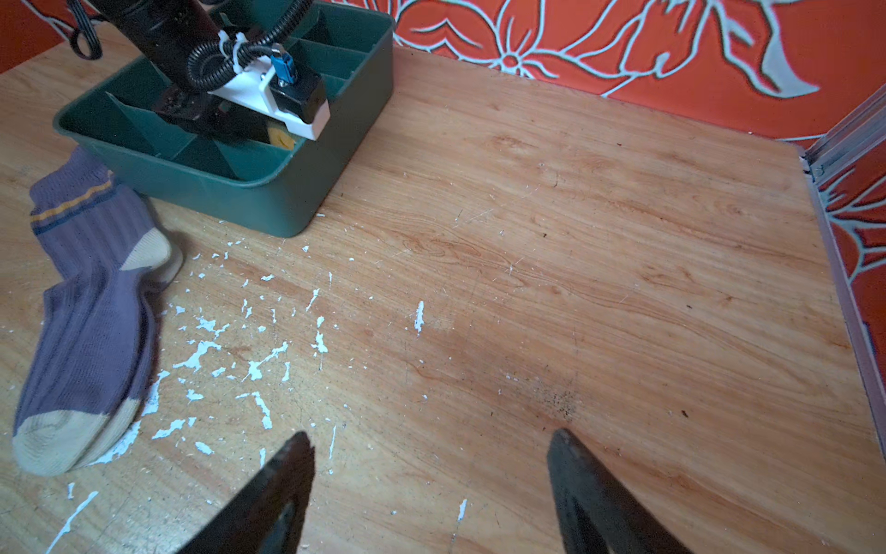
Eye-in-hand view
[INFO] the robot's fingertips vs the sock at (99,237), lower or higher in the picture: lower
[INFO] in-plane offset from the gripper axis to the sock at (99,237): left: 33.0 centimeters, down: 2.7 centimeters
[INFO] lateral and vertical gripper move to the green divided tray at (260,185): left: 14.2 centimeters, up: 2.8 centimeters
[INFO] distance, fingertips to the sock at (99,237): 40.4 centimeters
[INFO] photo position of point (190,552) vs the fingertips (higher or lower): lower
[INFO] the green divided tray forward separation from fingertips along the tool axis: 20.3 centimeters
